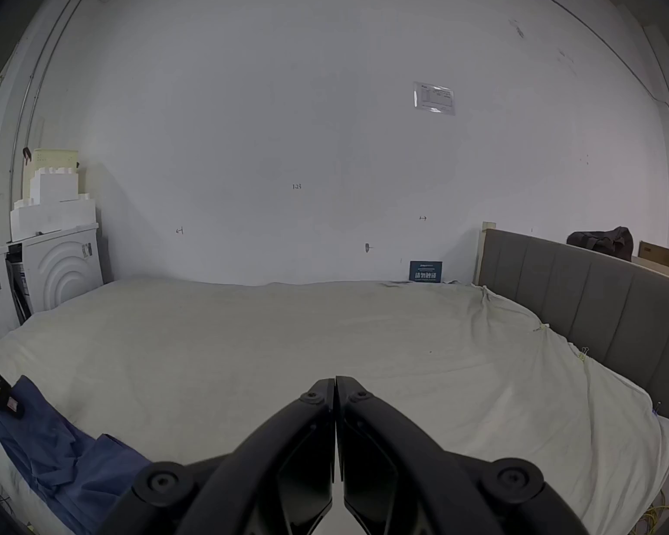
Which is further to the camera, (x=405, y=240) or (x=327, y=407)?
(x=405, y=240)

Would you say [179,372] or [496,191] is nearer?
[179,372]

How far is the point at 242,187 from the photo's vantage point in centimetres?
110.5

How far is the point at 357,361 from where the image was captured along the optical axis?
1.827ft

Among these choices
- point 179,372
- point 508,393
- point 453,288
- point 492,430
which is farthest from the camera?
point 453,288

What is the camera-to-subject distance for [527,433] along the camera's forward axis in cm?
28.6

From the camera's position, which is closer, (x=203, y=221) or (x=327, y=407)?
(x=327, y=407)

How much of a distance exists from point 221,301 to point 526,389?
1.020 metres

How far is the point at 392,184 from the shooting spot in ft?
3.658

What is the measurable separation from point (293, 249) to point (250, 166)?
1.495ft

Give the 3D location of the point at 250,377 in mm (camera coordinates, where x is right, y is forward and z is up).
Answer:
(-183, 485, -239)

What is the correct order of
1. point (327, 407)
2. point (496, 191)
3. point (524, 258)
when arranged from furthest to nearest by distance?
point (496, 191), point (524, 258), point (327, 407)

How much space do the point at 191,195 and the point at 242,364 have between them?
3.216 feet

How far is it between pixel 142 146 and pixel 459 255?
1.874 m

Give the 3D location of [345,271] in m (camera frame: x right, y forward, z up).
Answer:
(0.054, 1.208, -0.020)

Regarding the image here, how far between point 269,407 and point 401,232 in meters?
0.988

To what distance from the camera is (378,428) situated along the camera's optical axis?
0.065 metres

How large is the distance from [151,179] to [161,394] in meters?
1.211

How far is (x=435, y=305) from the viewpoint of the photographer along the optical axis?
86.2 centimetres

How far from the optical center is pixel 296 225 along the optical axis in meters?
1.153

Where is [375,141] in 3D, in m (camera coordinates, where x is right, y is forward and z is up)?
(0.189, 1.065, 0.596)

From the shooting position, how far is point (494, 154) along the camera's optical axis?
42.09 inches

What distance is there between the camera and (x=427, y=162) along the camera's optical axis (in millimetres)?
1089
